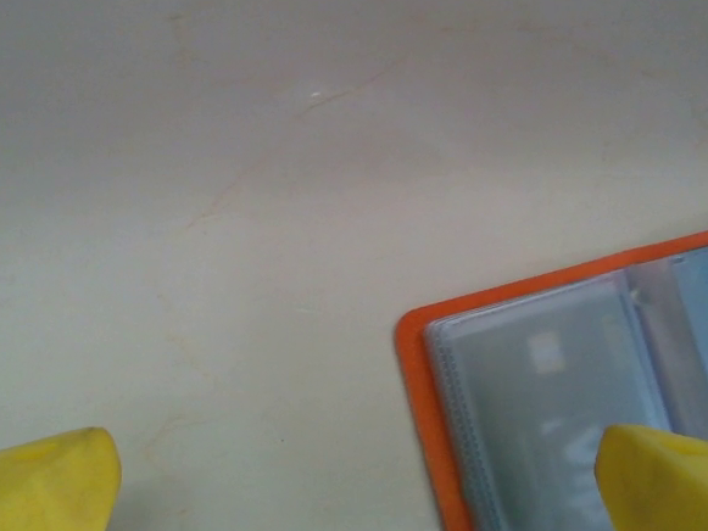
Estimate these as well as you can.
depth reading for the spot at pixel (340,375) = 130 mm
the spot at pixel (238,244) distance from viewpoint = 130 mm
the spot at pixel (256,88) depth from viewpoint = 136 mm
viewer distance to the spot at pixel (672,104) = 160 mm
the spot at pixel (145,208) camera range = 127 mm
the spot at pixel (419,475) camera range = 130 mm
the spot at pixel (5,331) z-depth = 117 mm
